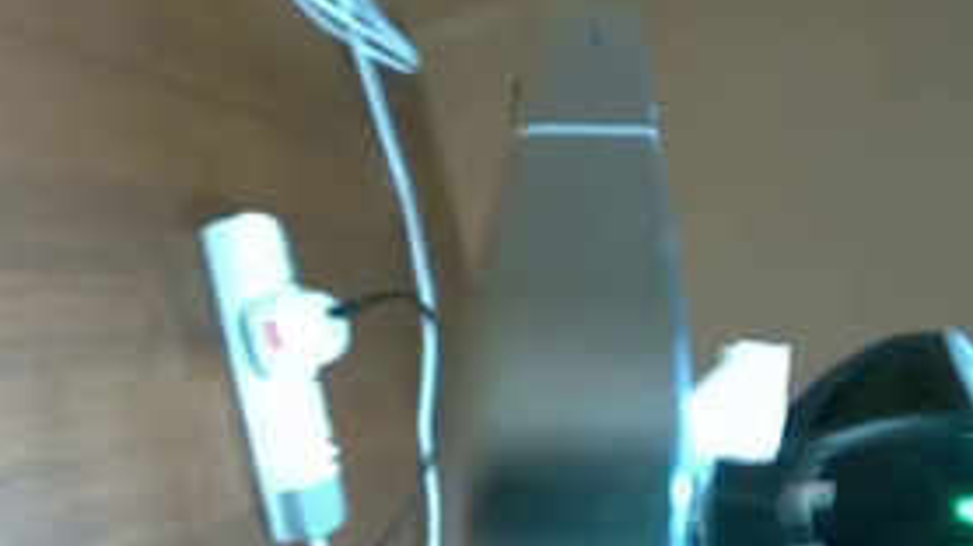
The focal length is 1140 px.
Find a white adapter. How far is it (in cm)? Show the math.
Pixel: (285, 334)
Edge pixels: (257, 213), (333, 530)
Apparent size = sqrt((333 - 257)^2 + (530 - 213)^2) = 326 px
Physical size: about 20.5 cm
Distance = focal length * physical size / apparent size = 1140 * 20.5 / 326 = 71.7 cm
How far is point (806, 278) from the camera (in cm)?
100.5
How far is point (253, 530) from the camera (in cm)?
66.3
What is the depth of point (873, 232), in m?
0.990
